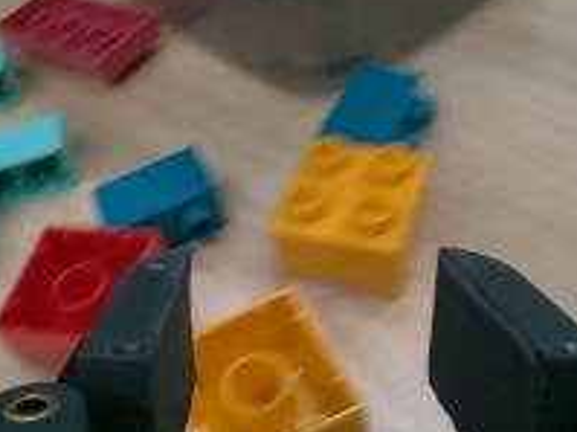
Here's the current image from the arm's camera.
sensor-to-pixel 471,143 distance (centimeters)	18.3
sensor-to-square red brick near 73,294 distance (centimeters)	14.5
sensor-to-pixel 355,352 distance (centimeters)	14.4
sensor-to-larger orange brick near 352,213 distance (centimeters)	14.5
sensor-to-pixel 155,21 distance (centimeters)	23.4
sensor-to-pixel 73,97 distance (centimeters)	23.2
pixel 302,73 camera depth (centimeters)	19.8
